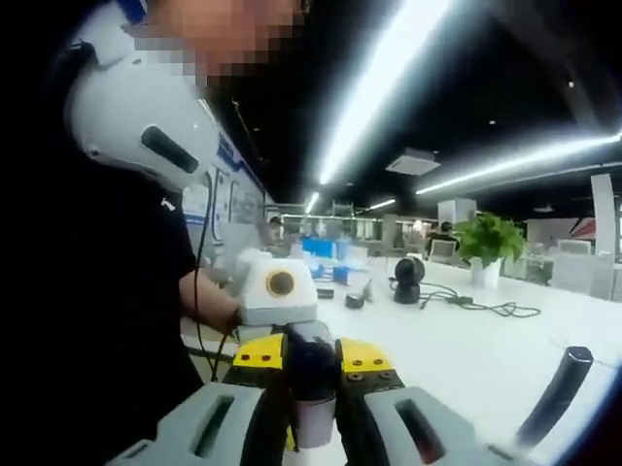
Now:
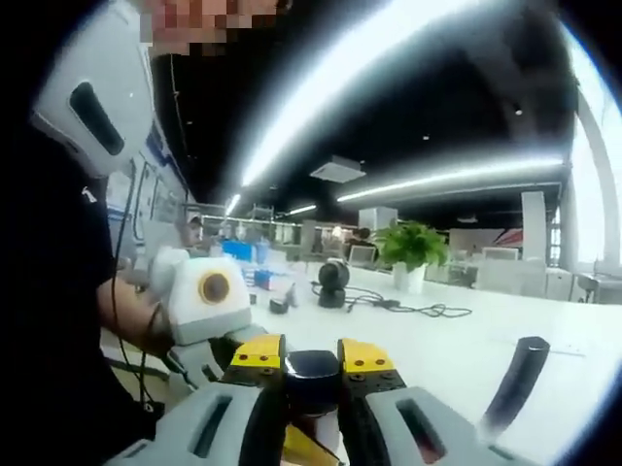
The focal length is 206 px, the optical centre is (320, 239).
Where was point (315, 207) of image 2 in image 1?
[394, 201]
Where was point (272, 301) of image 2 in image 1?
[348, 296]
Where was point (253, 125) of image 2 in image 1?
[321, 125]
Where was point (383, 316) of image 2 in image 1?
[455, 313]
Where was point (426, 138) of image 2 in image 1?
[492, 122]
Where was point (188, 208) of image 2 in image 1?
[266, 208]
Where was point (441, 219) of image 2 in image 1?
[518, 209]
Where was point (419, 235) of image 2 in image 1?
[493, 228]
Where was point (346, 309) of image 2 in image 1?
[420, 305]
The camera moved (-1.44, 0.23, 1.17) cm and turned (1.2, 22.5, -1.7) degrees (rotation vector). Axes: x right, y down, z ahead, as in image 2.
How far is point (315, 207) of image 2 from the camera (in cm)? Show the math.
Match in image 1: (394, 201)
Lens distortion: small
Corrected for the turn = (394, 201) rotated by (-1.2, -22.5, 1.7) degrees = (311, 208)
Disparity in x = 311 − 315 = -4 px, too small to triangulate
Depth by eye ≈ 551.2 cm
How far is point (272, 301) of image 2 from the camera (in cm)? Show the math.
Match in image 1: (348, 296)
Lens distortion: small
Corrected for the turn = (348, 296) rotated by (-1.2, -22.5, 1.7) degrees = (264, 302)
Disparity in x = 264 − 272 = -8 px, too small to triangulate
Depth by eye ≈ 51.3 cm
